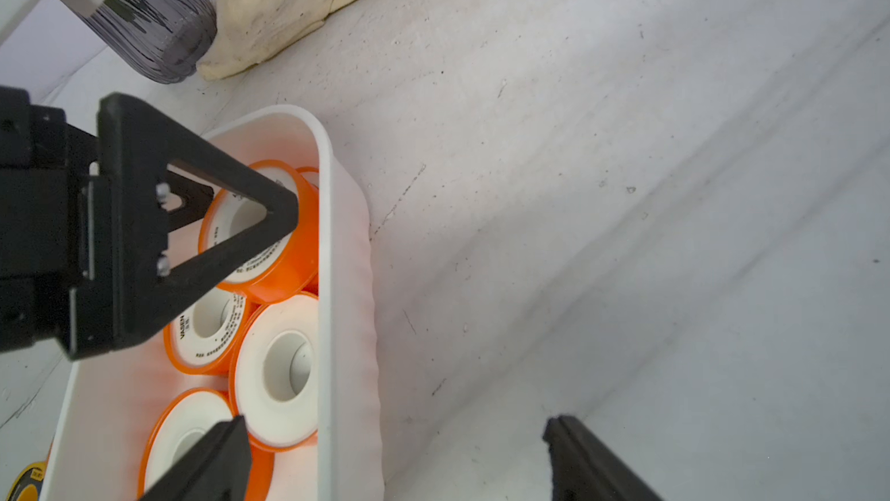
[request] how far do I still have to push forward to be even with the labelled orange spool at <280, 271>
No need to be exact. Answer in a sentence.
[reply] The forward offset of the labelled orange spool at <280, 271> from the gripper's fingertips along the gripper's pointing direction is 0.10 m.
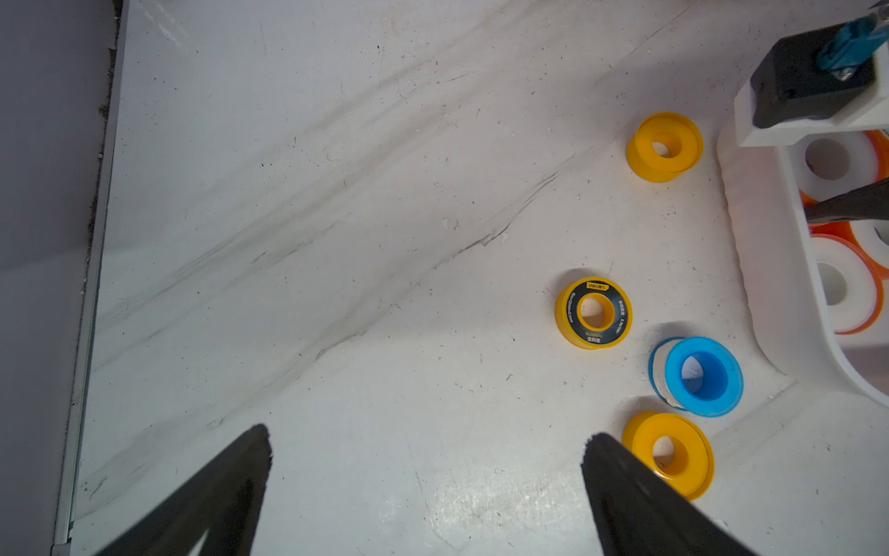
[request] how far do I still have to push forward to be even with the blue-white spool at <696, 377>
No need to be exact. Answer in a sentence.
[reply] The forward offset of the blue-white spool at <696, 377> from the gripper's fingertips along the gripper's pointing direction is 0.13 m.
